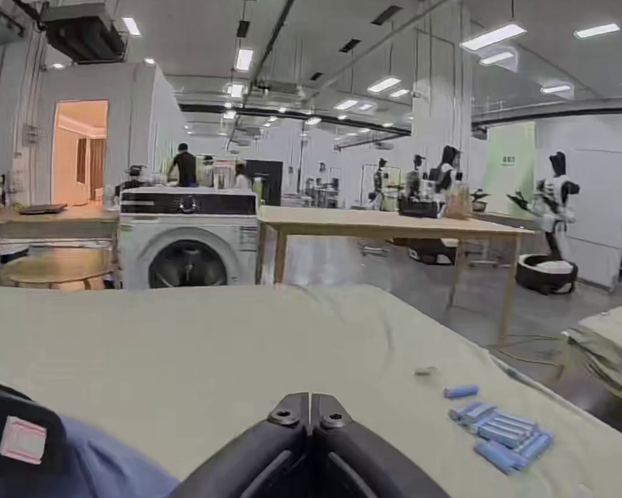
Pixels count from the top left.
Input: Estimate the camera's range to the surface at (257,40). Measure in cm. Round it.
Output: About 809 cm
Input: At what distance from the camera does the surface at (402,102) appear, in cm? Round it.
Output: About 850 cm
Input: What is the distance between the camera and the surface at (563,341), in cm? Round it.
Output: About 109 cm
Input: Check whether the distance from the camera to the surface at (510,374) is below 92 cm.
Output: Yes
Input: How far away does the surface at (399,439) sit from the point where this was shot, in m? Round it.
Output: About 0.40 m
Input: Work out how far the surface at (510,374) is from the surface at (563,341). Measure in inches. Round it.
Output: About 33 in
